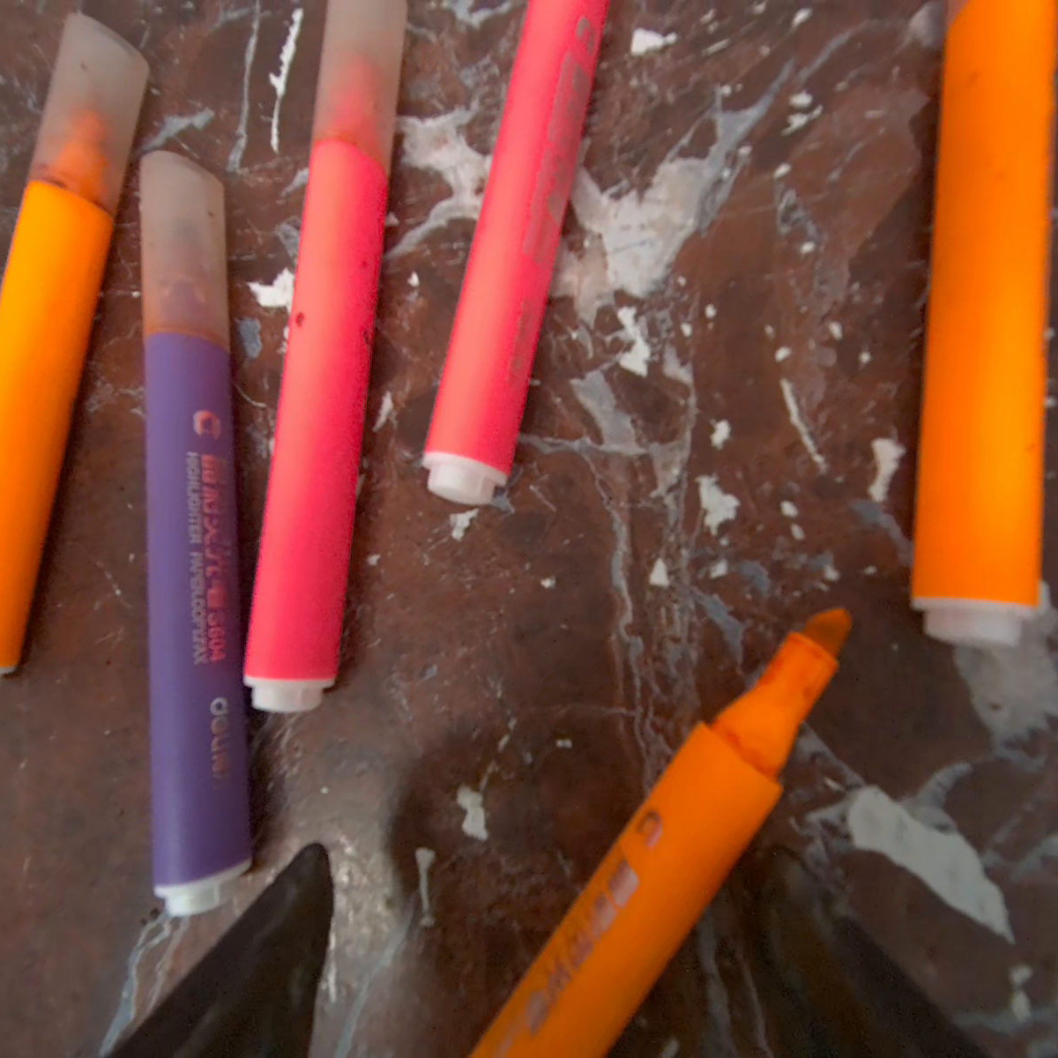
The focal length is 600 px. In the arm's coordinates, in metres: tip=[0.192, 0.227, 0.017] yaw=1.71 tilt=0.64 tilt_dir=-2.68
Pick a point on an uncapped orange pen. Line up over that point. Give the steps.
Uncapped orange pen: at (674, 860)
Going straight down, the gripper lands at: (543, 850)
Offset right in the image ≈ 0.023 m
Offset up in the image ≈ 0.005 m
Image right, in the arm's axes = (cos(yaw), sin(yaw)) = (cos(1.71), sin(1.71)) = (-0.139, 0.990)
Image up, in the arm's axes = (-sin(yaw), cos(yaw)) = (-0.990, -0.139)
Move = offset right × image right + offset up × image up = 0.023 × (-0.139, 0.990) + 0.005 × (-0.990, -0.139) = (-0.008, 0.022) m
New position = tip + move = (0.192, 0.227) + (-0.008, 0.022) = (0.184, 0.249) m
Distance to move = √((-0.008)² + 0.022²) = 0.023 m
Lined up already (within 0.02 m)? 0.023 ≥ 0.02, so no
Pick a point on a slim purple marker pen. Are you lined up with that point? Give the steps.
Slim purple marker pen: at (194, 567)
Going straight down, the gripper lands at: (543, 850)
Offset right in the image ≈ -0.062 m
Offset up in the image ≈ 0.047 m
Image right, in the arm's axes = (cos(yaw), sin(yaw)) = (cos(1.71), sin(1.71)) = (-0.139, 0.990)
Image up, in the arm's axes = (-sin(yaw), cos(yaw)) = (-0.990, -0.139)
Move = offset right × image right + offset up × image up = -0.062 × (-0.139, 0.990) + 0.047 × (-0.990, -0.139) = (-0.038, -0.068) m
New position = tip + move = (0.192, 0.227) + (-0.038, -0.068) = (0.154, 0.159) m
Distance to move = √((-0.038)² + (-0.068)²) = 0.078 m
Lined up (within 0.02 m)? 0.078 ≥ 0.02, so no
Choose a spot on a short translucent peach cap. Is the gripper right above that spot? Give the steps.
Short translucent peach cap: at (93, 100)
Going straight down, the gripper lands at: (543, 850)
Offset right in the image ≈ -0.095 m
Offset up in the image ≈ 0.142 m
Image right, in the arm's axes = (cos(yaw), sin(yaw)) = (cos(1.71), sin(1.71)) = (-0.139, 0.990)
Image up, in the arm's axes = (-sin(yaw), cos(yaw)) = (-0.990, -0.139)
Move = offset right × image right + offset up × image up = -0.095 × (-0.139, 0.990) + 0.142 × (-0.990, -0.139) = (-0.127, -0.114) m
New position = tip + move = (0.192, 0.227) + (-0.127, -0.114) = (0.065, 0.113) m
Distance to move = √((-0.127)² + (-0.114)²) = 0.171 m
Lined up (within 0.02 m)? 0.171 ≥ 0.02, so no
